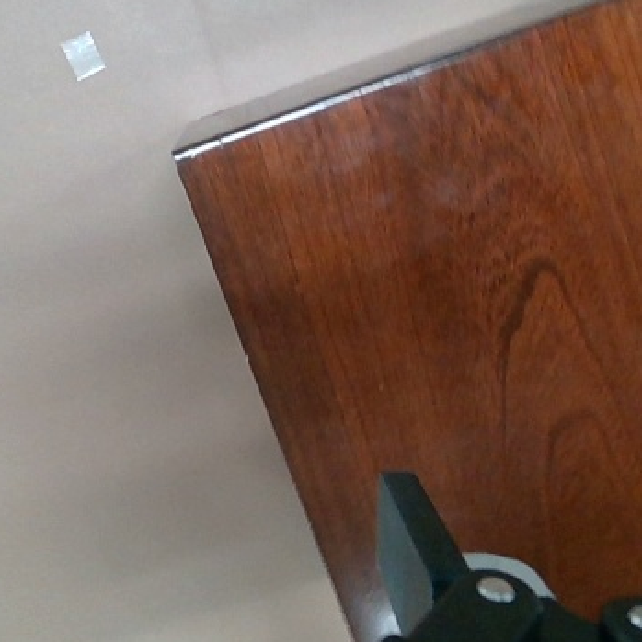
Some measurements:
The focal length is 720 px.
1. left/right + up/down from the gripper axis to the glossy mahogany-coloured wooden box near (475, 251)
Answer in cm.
right: 14.0; up: 3.5
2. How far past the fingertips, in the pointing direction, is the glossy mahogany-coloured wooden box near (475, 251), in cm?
19.9
